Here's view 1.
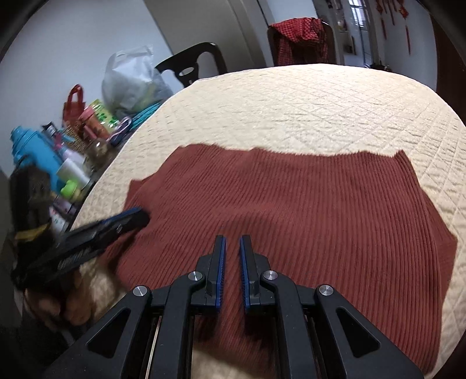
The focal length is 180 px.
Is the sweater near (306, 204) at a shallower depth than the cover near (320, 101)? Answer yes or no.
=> yes
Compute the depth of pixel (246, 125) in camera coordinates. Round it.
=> ~27 cm
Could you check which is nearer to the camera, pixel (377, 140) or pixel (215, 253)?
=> pixel (215, 253)
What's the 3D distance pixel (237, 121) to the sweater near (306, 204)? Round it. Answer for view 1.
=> ~21 cm
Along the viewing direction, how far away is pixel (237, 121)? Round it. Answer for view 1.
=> ~28 cm
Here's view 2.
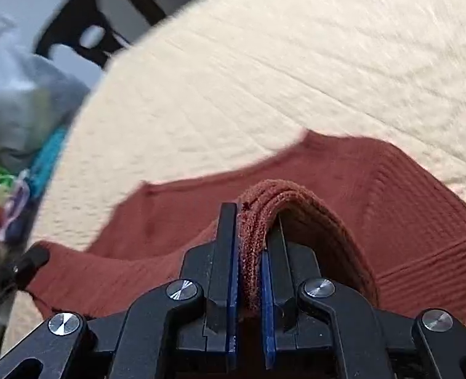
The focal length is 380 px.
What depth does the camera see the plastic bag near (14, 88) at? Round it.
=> ~77 cm
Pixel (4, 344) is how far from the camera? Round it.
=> ~49 cm
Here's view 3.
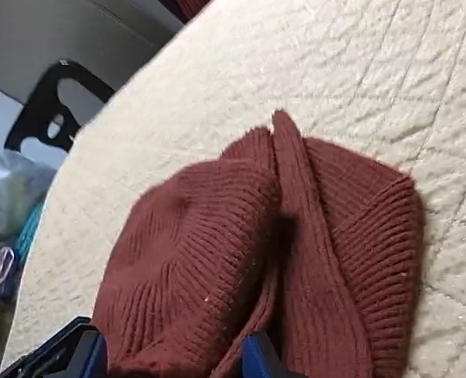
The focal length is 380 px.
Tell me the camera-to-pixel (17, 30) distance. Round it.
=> ~108 cm
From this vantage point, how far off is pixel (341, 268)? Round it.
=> ~14 cm
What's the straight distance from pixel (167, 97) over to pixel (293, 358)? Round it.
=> ~43 cm
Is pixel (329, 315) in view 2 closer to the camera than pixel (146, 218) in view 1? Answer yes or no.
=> yes
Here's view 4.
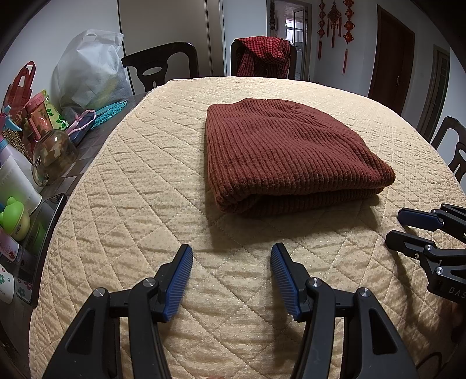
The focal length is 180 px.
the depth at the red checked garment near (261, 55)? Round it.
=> ~74 cm
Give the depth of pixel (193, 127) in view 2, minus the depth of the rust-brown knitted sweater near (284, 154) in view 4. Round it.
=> 25 cm
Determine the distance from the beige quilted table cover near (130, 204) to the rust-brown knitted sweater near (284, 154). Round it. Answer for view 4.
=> ~15 cm
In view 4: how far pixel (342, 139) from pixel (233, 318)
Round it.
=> ~19 cm
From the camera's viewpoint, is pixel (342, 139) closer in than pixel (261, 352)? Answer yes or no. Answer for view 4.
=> no
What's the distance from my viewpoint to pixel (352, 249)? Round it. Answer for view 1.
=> ~10 cm
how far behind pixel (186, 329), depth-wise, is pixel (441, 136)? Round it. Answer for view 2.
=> ~10 cm
